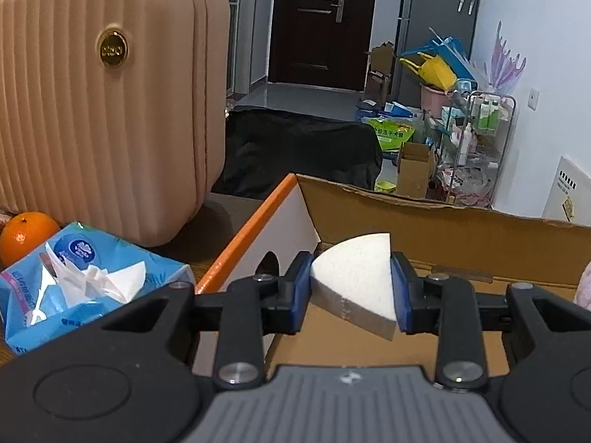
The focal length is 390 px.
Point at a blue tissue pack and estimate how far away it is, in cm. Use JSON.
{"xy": [107, 251], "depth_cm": 24.1}
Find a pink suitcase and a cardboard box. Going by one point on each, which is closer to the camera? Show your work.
Pink suitcase: at (90, 71), depth ≈ 22.5 cm
Cardboard box: at (415, 165), depth ≈ 196.8 cm
Compare the depths: 22.5 < 196.8
Closer: pink suitcase
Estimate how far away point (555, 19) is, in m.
1.362
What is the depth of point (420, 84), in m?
2.656
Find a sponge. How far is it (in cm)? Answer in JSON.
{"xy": [352, 274], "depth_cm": 13.2}
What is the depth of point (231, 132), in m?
1.100
